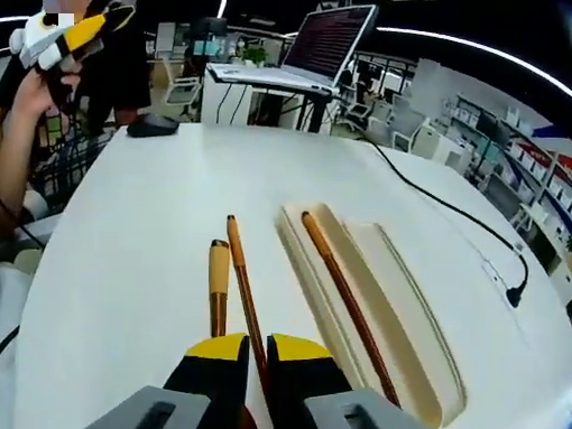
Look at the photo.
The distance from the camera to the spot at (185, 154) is 32 centimeters.
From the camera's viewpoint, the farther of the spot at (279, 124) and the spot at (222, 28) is the spot at (222, 28).
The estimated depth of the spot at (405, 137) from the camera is 222 centimeters.
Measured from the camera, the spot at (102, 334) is 10 centimeters away.
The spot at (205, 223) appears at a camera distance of 21 centimeters.
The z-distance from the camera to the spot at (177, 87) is 204 centimeters.
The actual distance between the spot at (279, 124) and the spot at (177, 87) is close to 116 centimeters.
